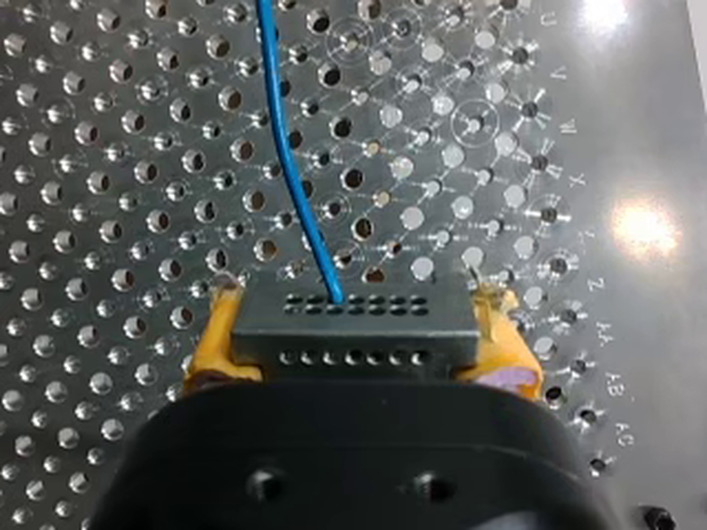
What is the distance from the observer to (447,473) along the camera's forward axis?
73 mm

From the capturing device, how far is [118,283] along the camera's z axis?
0.908ft

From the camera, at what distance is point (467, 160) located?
26.8 cm

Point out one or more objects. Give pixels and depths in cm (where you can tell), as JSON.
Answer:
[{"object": "blue cable", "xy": [290, 166]}, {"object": "connector", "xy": [352, 336], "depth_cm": 10.9}, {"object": "table", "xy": [54, 166], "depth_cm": 27.5}]

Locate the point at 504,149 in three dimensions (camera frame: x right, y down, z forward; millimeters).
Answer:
(60, -46, 265)

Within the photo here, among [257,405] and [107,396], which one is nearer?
[257,405]

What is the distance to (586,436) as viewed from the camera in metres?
0.273

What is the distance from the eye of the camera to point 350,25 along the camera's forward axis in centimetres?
26.2

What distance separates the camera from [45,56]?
0.894 ft

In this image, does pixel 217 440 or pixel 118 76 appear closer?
pixel 217 440

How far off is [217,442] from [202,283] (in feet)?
0.674

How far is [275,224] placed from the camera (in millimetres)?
276

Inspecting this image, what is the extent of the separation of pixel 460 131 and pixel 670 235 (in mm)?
92

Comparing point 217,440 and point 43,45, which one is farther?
point 43,45

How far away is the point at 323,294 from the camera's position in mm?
119

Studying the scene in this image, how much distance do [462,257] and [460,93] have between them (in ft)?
0.213

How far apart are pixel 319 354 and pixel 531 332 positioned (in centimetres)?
18.0

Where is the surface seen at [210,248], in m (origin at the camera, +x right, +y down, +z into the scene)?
(-0.058, -0.007, 0.274)
